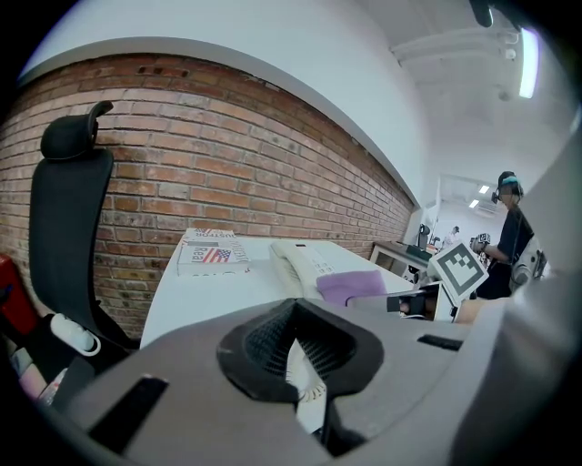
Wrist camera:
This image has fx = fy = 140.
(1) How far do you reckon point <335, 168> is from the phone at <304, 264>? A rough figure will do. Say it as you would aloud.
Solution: sixty-nine centimetres
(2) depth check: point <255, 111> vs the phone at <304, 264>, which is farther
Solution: point <255, 111>
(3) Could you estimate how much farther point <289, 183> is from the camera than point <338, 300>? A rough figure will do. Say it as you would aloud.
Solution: forty-five centimetres
